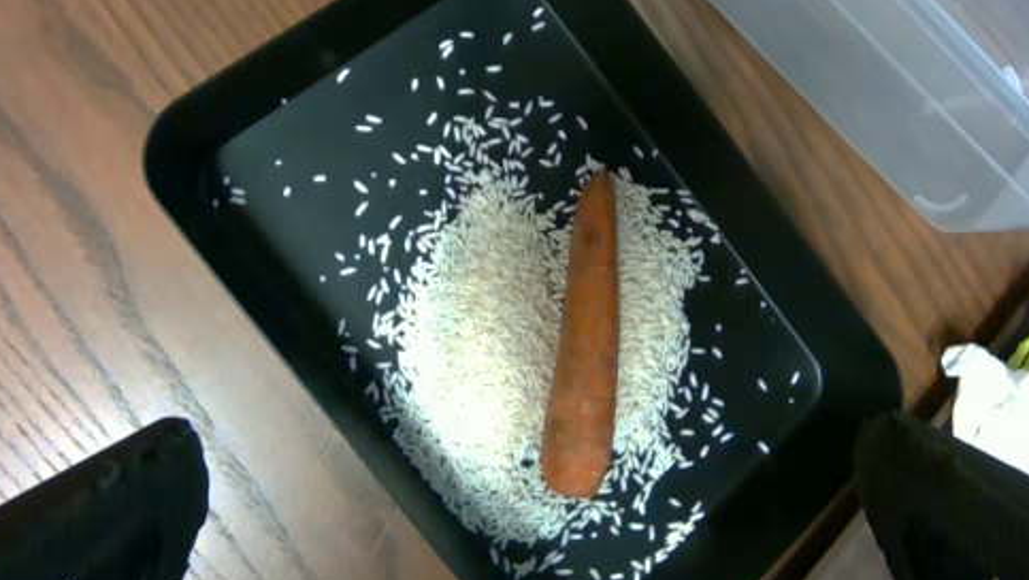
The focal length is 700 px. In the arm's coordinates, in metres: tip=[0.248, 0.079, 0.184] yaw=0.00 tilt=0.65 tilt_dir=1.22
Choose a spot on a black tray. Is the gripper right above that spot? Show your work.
Black tray: at (184, 141)
Where the gripper would land: (403, 357)
Error right in the picture ≈ -0.084 m
Error up in the picture ≈ 0.078 m
Picture right, in the arm's axes = (cos(yaw), sin(yaw)) = (cos(0.00), sin(0.00)) = (1.000, 0.000)
Picture up, in the arm's axes = (-sin(yaw), cos(yaw)) = (0.000, 1.000)
Move = error right × picture right + error up × picture up = -0.084 × (1.000, 0.000) + 0.078 × (0.000, 1.000) = (-0.084, 0.078) m
New position = tip + move = (0.248, 0.079) + (-0.084, 0.078) = (0.164, 0.157) m
Length of the move = √((-0.084)² + 0.078²) = 0.115 m
Lined up (within 0.02 m)? 0.115 ≥ 0.02, so no
